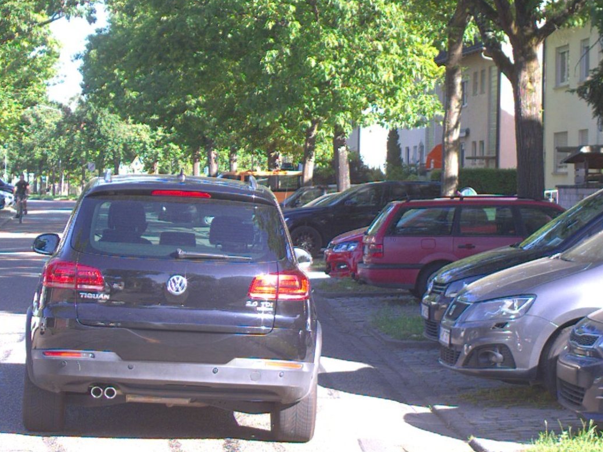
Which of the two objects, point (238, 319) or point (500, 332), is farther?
point (500, 332)

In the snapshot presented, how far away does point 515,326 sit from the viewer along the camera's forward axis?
1505cm

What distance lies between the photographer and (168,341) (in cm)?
1133

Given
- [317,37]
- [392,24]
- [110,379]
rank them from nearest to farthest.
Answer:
[110,379] → [317,37] → [392,24]

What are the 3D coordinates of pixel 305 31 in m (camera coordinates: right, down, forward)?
(0.11, -5.72, 58.59)

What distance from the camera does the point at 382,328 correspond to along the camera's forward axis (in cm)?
2292

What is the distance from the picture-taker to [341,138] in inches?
2575

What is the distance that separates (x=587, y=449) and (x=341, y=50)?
41.4 meters

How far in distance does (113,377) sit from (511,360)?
4583 millimetres

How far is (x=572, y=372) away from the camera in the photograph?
13268 mm

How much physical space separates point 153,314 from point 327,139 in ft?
182

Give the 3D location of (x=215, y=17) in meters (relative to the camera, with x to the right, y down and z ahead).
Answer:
(-2.46, -5.93, 56.91)

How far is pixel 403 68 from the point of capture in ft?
178

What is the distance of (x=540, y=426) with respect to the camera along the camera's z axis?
14.2 meters

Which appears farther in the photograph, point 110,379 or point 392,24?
point 392,24

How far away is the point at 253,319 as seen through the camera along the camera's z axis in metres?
11.5

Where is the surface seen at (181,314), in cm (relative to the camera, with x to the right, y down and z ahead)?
(-69, 51, 1142)

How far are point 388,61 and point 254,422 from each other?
41775mm

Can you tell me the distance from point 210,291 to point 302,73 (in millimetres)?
43453

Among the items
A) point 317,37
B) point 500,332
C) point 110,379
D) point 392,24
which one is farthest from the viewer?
point 392,24

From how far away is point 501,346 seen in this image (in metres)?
15.1

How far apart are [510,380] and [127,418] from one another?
4141 mm

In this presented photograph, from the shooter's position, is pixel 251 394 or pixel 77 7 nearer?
pixel 251 394
